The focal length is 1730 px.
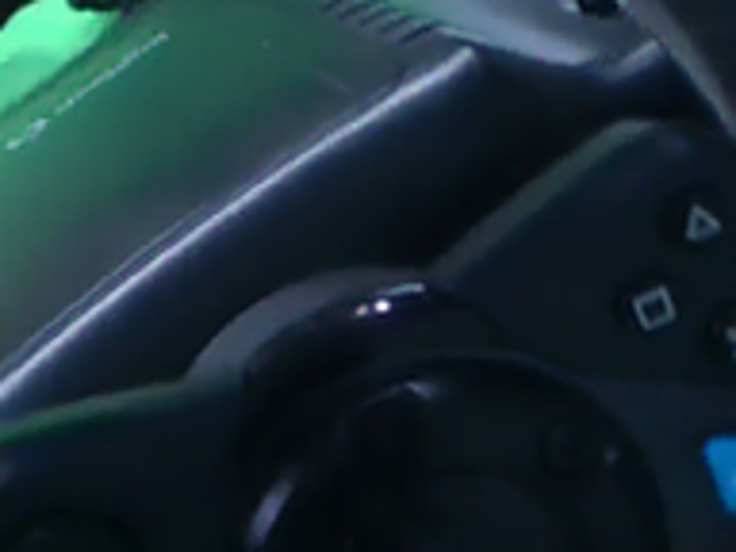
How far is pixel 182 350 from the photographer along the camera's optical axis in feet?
1.010

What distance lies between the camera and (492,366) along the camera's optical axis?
258 millimetres

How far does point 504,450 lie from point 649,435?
2.4cm

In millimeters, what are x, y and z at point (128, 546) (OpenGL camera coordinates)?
(-35, -39, -252)

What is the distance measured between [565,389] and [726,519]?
0.116ft

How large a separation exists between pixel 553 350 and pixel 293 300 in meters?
0.047

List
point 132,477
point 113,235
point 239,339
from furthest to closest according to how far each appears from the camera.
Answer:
point 113,235
point 239,339
point 132,477

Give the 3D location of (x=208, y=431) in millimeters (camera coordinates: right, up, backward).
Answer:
(-23, -23, -252)

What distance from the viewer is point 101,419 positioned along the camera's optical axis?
0.816 feet

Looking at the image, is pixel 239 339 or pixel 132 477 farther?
pixel 239 339

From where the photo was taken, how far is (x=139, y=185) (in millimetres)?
337

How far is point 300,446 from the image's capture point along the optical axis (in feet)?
0.835

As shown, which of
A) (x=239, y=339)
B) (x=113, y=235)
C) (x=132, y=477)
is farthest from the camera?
(x=113, y=235)

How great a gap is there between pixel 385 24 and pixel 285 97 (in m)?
0.024

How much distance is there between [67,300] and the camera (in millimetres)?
315

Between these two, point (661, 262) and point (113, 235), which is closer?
point (661, 262)

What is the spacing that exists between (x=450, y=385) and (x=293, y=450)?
2.5cm

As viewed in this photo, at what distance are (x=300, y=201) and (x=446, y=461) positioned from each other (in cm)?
7.0

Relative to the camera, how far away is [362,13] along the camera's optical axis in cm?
35.1

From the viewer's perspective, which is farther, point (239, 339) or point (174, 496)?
point (239, 339)

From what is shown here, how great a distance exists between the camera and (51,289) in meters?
0.322

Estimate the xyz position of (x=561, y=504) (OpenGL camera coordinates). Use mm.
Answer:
(29, -34, -266)

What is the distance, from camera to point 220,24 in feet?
1.265
